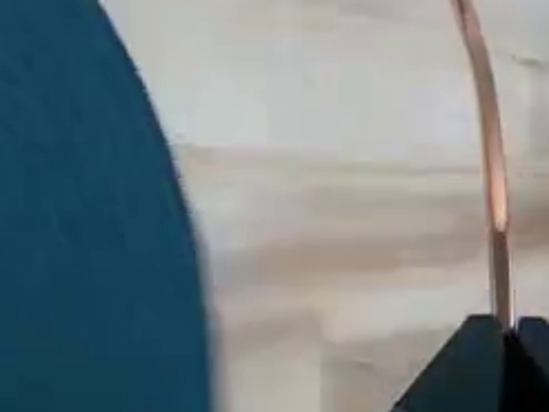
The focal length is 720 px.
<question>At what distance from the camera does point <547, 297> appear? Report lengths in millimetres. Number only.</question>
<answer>291</answer>
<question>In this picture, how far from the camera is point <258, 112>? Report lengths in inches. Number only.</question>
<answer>8.2</answer>
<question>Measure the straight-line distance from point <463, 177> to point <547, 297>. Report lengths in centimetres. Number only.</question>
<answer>7.3</answer>
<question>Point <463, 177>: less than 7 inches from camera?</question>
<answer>no</answer>
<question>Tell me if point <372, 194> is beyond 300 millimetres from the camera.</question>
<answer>no</answer>
